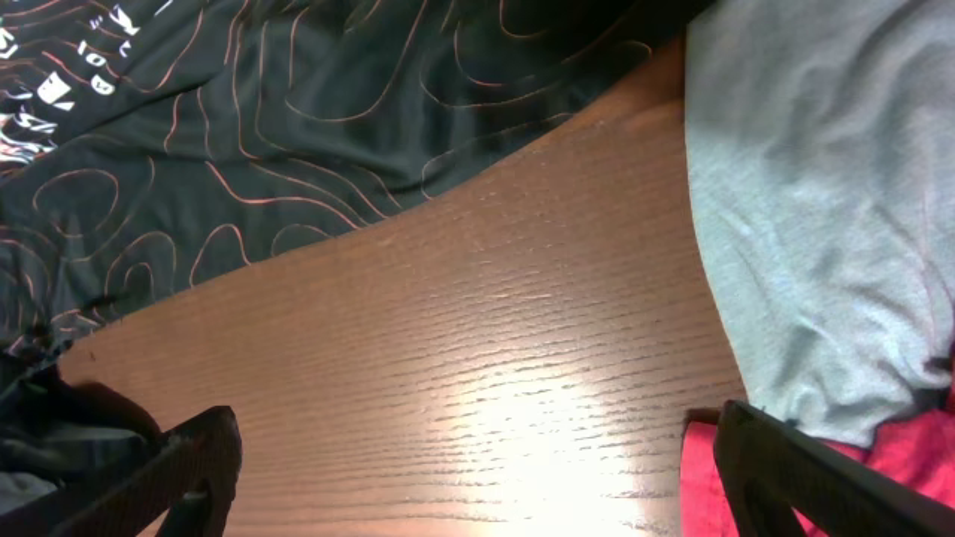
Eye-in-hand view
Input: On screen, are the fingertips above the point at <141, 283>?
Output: No.
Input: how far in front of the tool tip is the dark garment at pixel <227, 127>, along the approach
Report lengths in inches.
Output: It's 7.1 inches.
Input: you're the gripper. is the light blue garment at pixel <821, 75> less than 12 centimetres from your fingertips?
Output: no
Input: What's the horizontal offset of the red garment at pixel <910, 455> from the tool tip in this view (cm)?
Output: From here, 16.0 centimetres right.
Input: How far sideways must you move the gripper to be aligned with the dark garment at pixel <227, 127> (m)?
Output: From here, 0.127 metres left.
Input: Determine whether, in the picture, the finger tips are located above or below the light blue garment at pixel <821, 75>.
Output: In the picture, the finger tips are below the light blue garment at pixel <821, 75>.
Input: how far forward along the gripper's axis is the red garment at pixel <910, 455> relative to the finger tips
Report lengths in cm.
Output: About 6.0 centimetres along the axis.
